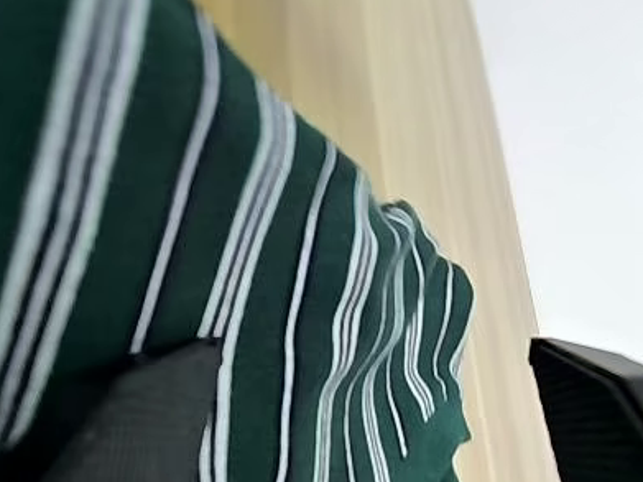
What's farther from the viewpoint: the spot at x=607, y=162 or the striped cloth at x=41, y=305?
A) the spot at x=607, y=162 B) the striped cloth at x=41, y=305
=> A
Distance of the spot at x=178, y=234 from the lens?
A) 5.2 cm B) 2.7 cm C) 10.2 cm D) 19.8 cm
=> C
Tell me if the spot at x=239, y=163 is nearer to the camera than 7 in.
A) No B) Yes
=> B
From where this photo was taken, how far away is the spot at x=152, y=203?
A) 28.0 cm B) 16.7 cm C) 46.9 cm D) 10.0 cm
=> D
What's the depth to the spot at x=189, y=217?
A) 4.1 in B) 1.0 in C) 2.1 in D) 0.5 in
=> A
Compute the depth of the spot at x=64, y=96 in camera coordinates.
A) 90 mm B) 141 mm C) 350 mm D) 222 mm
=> A
